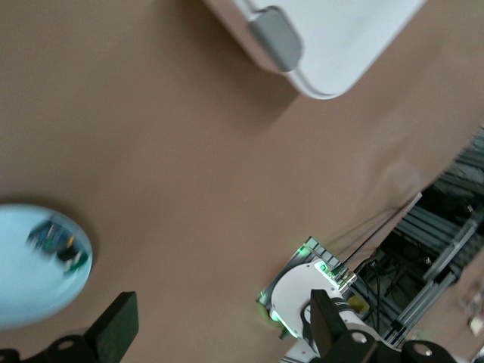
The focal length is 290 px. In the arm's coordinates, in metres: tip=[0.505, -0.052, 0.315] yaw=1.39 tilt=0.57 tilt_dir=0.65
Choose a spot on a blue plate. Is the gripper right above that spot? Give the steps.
Blue plate: at (23, 288)
Going straight down, the gripper lands at: (141, 141)
Gap right in the picture ≈ -0.204 m
Gap up in the picture ≈ -0.191 m
Picture right, in the arm's axes = (cos(yaw), sin(yaw)) = (cos(1.39), sin(1.39)) = (0.180, 0.984)
Picture up, in the arm's axes = (-sin(yaw), cos(yaw)) = (-0.984, 0.180)
Move = gap right × picture right + gap up × picture up = -0.204 × (0.180, 0.984) + (-0.191) × (-0.984, 0.180) = (0.151, -0.235) m
Target = tip + move = (0.505, -0.052) + (0.151, -0.235) = (0.656, -0.287) m
Distance to move = √(0.151² + (-0.235)²) = 0.279 m
Lined up (within 0.02 m)? 0.279 ≥ 0.02, so no
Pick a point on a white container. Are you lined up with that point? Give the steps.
White container: at (332, 38)
Going straight down, the gripper lands at: (141, 141)
Gap right in the picture ≈ 0.211 m
Gap up in the picture ≈ 0.129 m
Picture right, in the arm's axes = (cos(yaw), sin(yaw)) = (cos(1.39), sin(1.39)) = (0.180, 0.984)
Picture up, in the arm's axes = (-sin(yaw), cos(yaw)) = (-0.984, 0.180)
Move = gap right × picture right + gap up × picture up = 0.211 × (0.180, 0.984) + 0.129 × (-0.984, 0.180) = (-0.089, 0.231) m
Target = tip + move = (0.505, -0.052) + (-0.089, 0.231) = (0.416, 0.179) m
Distance to move = √((-0.089)² + 0.231²) = 0.248 m
Lined up (within 0.02 m)? 0.248 ≥ 0.02, so no
